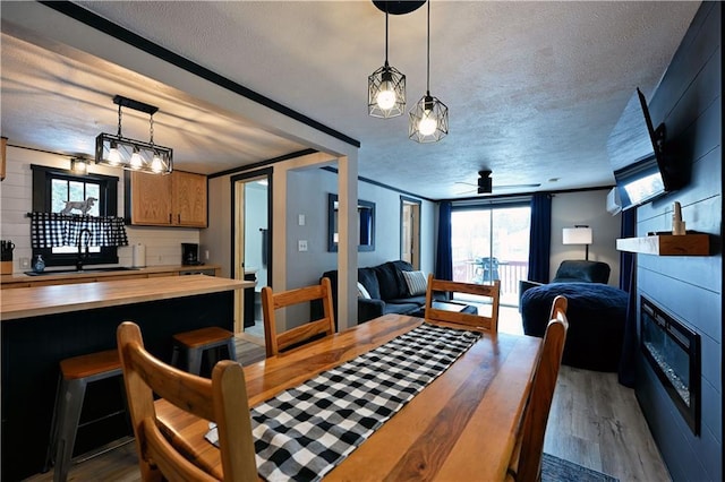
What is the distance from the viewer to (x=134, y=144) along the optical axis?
7.92 ft

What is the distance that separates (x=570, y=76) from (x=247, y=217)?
5.35 meters

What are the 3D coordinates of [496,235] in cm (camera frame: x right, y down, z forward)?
(287, -11, 680)

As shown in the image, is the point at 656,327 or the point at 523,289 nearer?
the point at 656,327

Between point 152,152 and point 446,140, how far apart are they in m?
2.59

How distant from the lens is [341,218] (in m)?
3.05

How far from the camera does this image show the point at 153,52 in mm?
1647

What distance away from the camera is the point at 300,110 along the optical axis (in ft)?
8.04

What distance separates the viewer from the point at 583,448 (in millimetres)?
2010

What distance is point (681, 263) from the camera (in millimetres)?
1633

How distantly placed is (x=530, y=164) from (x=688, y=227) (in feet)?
8.90

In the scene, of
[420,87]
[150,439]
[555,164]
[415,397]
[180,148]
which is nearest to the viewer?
[150,439]

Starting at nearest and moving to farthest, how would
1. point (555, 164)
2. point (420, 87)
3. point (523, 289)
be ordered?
point (420, 87) → point (555, 164) → point (523, 289)

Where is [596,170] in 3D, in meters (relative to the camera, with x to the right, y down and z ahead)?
(3.18, -0.96, 4.33)

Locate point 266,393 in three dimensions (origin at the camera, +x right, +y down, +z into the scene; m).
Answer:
(-0.31, 0.50, 1.04)

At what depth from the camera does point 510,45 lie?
64.3 inches

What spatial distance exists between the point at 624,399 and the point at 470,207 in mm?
4830

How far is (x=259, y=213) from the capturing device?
6160mm

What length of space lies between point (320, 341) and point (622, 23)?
207cm

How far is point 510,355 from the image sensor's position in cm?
142

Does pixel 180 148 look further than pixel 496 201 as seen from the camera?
No

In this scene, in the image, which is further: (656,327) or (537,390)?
(656,327)

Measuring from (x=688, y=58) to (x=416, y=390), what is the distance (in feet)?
6.62
